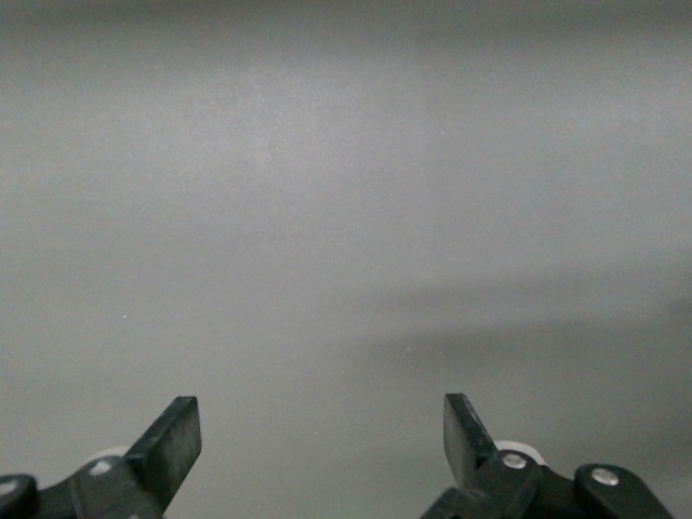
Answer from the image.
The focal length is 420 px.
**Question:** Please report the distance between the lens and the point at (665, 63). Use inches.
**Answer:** roughly 20.4in

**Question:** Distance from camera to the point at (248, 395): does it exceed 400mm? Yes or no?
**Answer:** yes

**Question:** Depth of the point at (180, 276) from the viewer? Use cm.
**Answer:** roughly 57.7cm

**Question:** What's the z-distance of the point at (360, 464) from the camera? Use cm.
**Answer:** roughly 61.9cm

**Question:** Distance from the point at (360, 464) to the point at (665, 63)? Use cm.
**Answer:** roughly 67.2cm

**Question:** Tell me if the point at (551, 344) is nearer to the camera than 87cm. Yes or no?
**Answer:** yes

